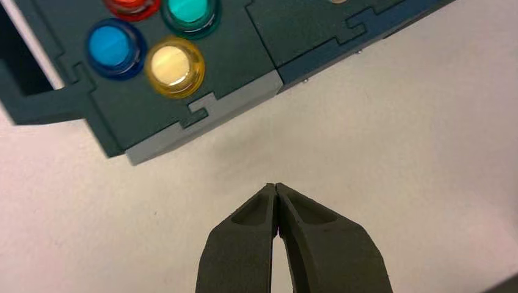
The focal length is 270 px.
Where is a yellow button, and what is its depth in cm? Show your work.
Position in the image: (175, 63)
Endpoints: (158, 44), (193, 92)
Size in pixels = sqrt((193 - 158)**2 + (92 - 44)**2) = 59 px
Physical size ~ 3.2 cm
Distance from the camera = focal length * physical size / size in pixels = 270 * 3.2 / 59 = 14.6 cm
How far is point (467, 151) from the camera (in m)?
0.249
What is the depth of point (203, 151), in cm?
24.4
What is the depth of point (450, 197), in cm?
25.5
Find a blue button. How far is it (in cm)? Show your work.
Position in the image: (109, 44)
Endpoints: (106, 26), (112, 66)
Size in pixels = sqrt((112 - 106)**2 + (66 - 26)**2) = 40 px
Physical size ~ 2.1 cm
Distance from the camera = focal length * physical size / size in pixels = 270 * 2.1 / 40 = 14.2 cm
